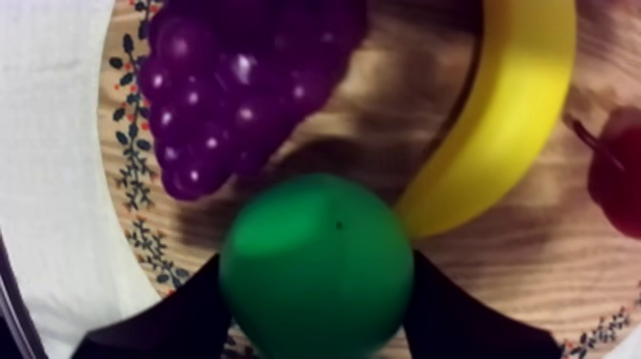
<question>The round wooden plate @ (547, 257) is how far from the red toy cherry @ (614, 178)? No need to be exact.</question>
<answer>Around 49 millimetres, point to point.</answer>
